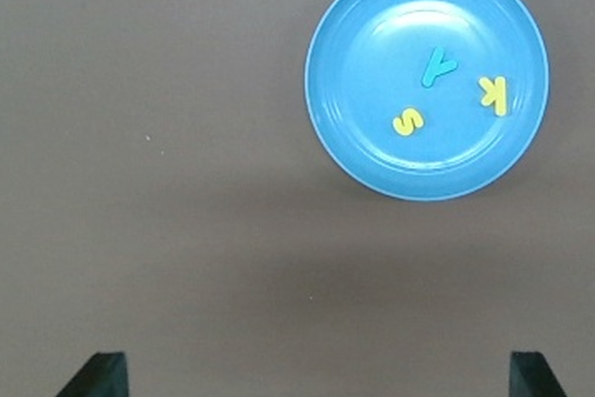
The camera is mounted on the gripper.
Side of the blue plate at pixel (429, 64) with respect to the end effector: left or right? Right
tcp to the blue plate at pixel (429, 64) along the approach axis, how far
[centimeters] 38.4 centimeters
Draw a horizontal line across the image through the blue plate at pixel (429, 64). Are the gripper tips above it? No
